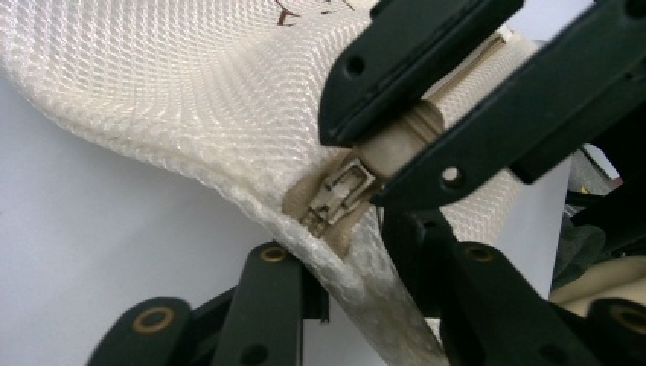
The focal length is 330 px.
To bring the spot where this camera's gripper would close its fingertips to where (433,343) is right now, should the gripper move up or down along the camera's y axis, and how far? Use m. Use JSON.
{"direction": "down", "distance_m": 0.024}

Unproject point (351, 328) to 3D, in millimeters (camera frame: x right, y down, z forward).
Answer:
(10, 50, 113)

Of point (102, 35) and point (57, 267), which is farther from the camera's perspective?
point (102, 35)

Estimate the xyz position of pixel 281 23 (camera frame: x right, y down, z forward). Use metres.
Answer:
(-0.020, -0.077, 0.159)

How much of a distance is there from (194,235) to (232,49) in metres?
0.07

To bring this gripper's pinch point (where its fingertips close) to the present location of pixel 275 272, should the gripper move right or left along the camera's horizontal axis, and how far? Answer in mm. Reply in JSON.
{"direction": "left", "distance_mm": 18}

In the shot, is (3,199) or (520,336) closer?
(520,336)

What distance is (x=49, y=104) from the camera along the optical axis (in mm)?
89

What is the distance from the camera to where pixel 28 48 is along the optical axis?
97 mm

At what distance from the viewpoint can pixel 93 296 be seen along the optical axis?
9.1cm

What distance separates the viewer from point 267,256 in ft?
0.21

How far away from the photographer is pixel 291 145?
3.00 inches

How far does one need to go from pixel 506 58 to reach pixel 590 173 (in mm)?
1326

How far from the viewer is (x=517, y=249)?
15.8 cm

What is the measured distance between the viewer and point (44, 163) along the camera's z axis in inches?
4.03

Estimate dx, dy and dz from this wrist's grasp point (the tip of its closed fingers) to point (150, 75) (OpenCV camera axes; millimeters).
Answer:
(-71, -46, 3)

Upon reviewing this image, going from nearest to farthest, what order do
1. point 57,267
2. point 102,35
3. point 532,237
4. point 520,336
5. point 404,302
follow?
point 520,336, point 404,302, point 57,267, point 102,35, point 532,237

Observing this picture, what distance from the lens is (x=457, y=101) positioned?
0.511ft

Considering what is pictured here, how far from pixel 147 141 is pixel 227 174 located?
0.085 feet

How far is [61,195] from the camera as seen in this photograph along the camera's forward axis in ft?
0.33

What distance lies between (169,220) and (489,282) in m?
0.10

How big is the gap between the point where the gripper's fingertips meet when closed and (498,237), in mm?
87

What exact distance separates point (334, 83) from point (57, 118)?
83 mm

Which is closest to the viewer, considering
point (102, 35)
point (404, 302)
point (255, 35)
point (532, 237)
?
point (404, 302)

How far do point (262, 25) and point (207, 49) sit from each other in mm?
33

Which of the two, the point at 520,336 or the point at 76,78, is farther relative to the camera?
the point at 76,78

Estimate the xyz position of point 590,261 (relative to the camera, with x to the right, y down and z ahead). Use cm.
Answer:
(18.8, 5.5, 23.1)
